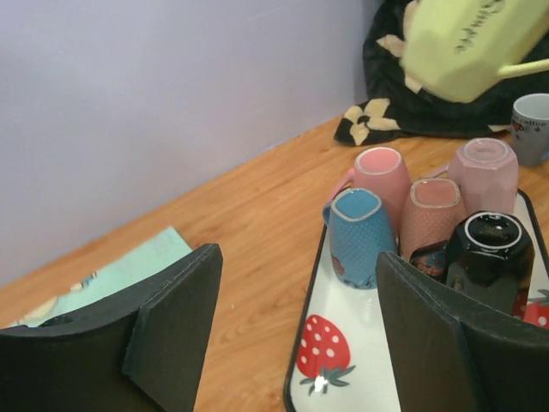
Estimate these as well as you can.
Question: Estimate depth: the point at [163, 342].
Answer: 0.096 m

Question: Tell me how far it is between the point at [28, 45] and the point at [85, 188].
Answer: 0.219 m

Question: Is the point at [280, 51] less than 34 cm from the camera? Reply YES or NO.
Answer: NO

